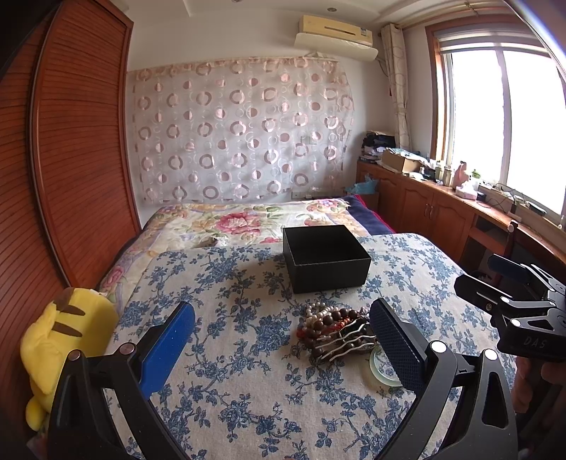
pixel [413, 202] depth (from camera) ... 1.51 meters
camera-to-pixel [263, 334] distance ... 0.27 meters
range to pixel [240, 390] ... 0.20 meters
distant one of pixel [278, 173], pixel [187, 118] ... Pixel [278, 173]
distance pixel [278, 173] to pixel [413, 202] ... 1.33 meters
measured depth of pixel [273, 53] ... 1.55 meters
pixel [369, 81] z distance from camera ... 1.81 meters
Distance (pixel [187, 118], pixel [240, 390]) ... 2.19 meters
